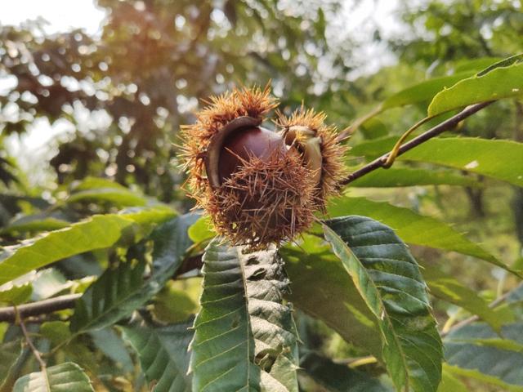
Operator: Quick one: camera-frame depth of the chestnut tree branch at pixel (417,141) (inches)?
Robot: 12.8 in
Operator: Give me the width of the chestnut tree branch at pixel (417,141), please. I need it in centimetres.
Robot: 0.4 cm
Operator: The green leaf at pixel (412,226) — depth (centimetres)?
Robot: 33.9 cm
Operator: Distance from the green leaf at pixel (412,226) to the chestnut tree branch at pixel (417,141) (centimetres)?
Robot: 4.1 cm
